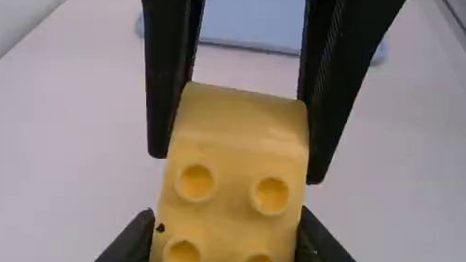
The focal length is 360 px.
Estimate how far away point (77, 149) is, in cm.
38.9
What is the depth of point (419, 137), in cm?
41.0
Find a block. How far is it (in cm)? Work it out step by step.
Pixel: (233, 196)
Endpoints: (163, 181), (302, 204)
Span in the image = √((302 - 163)² + (204 - 181)²) = 141 px
Physical span ≈ 3.2 cm
Depth = focal length × physical span / span in the image = 360 × 3.2 / 141 = 8.2 cm
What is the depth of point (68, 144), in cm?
39.4
